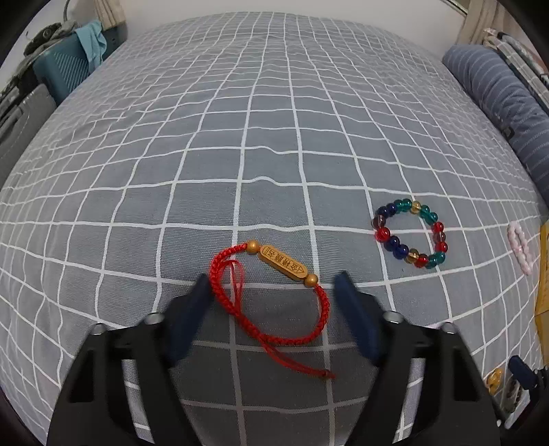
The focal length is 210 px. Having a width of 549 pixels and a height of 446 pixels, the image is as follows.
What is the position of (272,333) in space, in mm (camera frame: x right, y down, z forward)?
(0, 57, 101)

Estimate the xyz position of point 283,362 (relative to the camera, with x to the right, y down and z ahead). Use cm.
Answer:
(0.6, 7.1, 9.4)

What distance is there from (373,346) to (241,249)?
0.087m

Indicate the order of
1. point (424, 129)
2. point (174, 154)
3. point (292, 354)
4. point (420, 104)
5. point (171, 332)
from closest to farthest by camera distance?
point (171, 332)
point (292, 354)
point (174, 154)
point (424, 129)
point (420, 104)

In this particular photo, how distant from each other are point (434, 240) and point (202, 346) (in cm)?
18.0

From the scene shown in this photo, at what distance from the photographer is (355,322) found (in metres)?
0.080

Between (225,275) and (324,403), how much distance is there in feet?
0.307

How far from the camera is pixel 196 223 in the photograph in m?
0.132

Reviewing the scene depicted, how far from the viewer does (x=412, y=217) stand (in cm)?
14.3

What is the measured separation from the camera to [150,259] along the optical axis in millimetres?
119

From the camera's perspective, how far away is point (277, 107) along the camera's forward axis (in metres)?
0.212

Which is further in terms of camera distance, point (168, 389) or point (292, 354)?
point (292, 354)

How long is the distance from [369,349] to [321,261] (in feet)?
0.216

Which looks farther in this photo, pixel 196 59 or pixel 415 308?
pixel 196 59

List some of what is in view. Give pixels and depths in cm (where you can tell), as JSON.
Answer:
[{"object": "gold tag", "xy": [283, 262], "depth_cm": 11.6}, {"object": "multicoloured bead bracelet", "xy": [409, 233]}, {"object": "teal case", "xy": [65, 65]}]

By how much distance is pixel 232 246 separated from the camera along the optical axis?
12.6cm

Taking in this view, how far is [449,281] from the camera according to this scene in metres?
0.115

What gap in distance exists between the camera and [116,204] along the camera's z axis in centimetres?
13.7
